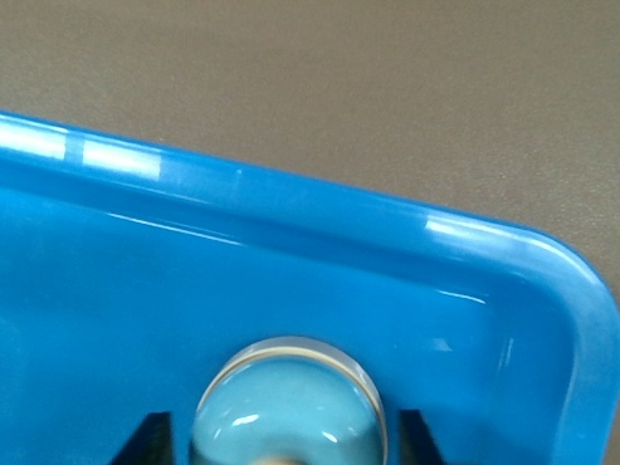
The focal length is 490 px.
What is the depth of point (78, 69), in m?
0.171
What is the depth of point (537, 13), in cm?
16.0
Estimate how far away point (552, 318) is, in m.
0.139
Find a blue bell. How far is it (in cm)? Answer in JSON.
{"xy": [287, 431], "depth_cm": 13.2}
